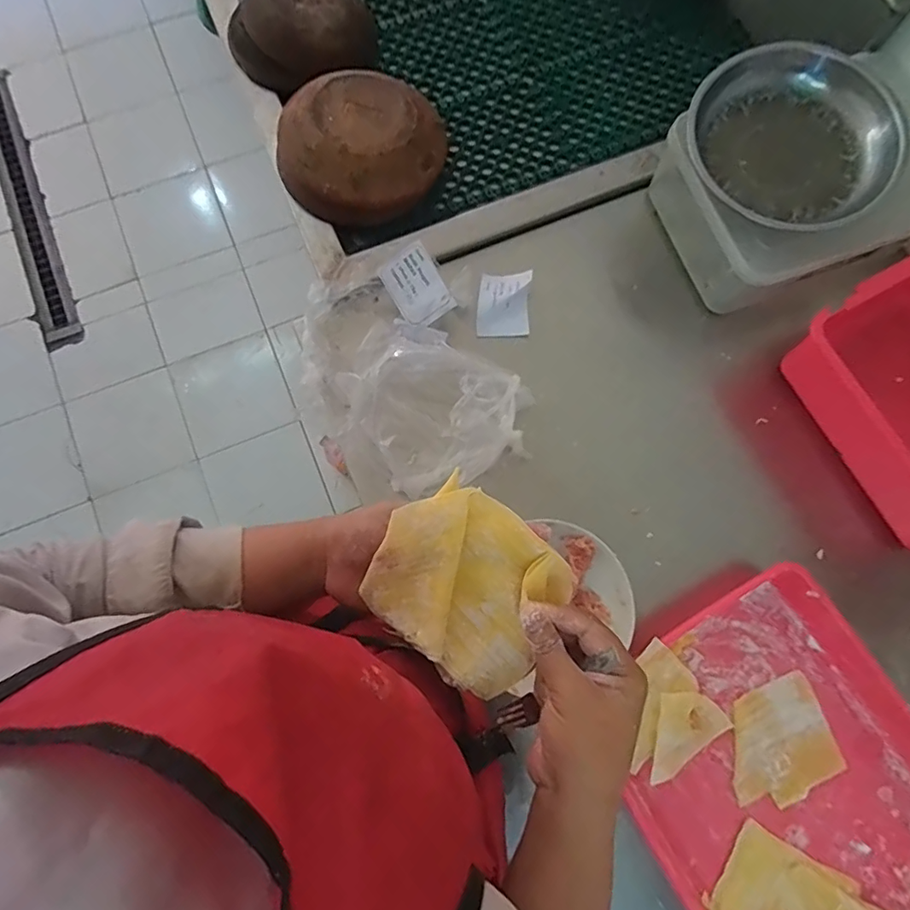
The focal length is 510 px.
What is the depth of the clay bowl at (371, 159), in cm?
62.3
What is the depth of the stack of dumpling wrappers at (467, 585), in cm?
36.6
